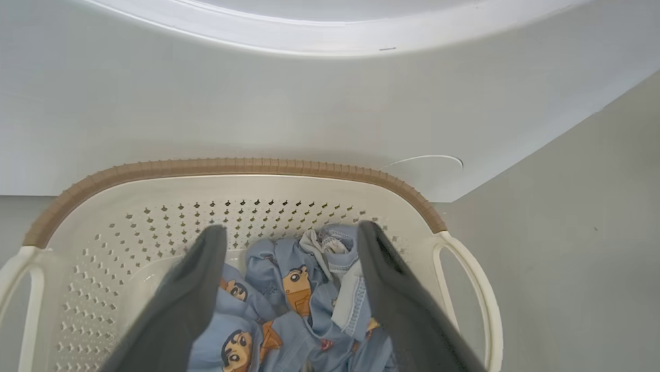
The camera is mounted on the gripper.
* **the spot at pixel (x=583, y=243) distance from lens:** 55 centimetres
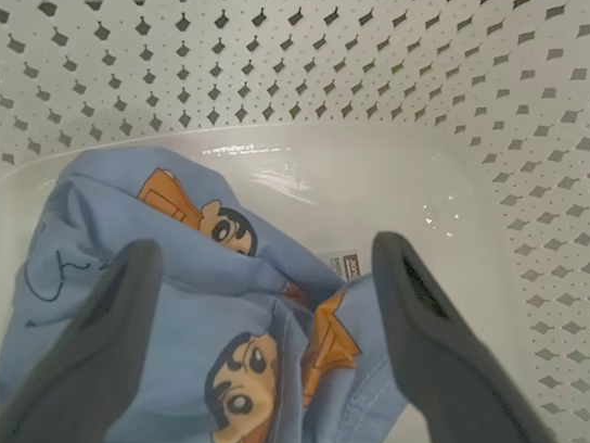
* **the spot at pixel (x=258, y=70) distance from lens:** 19 centimetres
